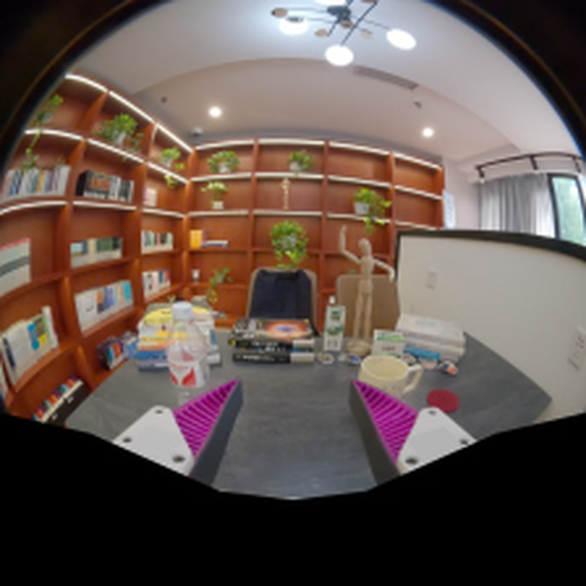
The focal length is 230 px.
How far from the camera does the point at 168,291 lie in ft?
7.542

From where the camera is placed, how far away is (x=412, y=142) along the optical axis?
201.7cm

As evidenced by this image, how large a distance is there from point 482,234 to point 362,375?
0.763m

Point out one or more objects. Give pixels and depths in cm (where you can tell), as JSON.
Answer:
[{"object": "grey table", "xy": [289, 425], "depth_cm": 36.3}, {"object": "small clear bottle", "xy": [333, 328]}]

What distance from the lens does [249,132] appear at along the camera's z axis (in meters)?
2.190

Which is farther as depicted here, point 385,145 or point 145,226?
point 385,145

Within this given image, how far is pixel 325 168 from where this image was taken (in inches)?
89.58

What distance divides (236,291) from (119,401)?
243.7 centimetres

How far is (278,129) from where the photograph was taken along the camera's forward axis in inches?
85.84

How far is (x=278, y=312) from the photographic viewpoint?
4.034 feet

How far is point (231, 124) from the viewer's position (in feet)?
6.564

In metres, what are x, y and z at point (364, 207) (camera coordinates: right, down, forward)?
(0.775, -0.920, 2.300)

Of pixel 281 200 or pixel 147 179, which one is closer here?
pixel 147 179

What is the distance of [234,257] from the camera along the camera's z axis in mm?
2706

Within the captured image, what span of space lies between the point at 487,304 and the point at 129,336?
2.503m

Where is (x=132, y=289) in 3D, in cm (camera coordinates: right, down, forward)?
(-148.5, -2.9, 171.6)

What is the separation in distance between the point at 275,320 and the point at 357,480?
1.850ft

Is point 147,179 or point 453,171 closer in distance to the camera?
point 147,179
